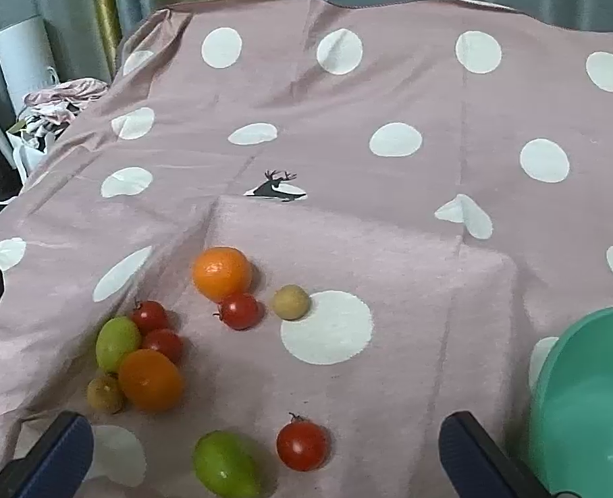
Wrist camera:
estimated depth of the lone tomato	21.0 centimeters.
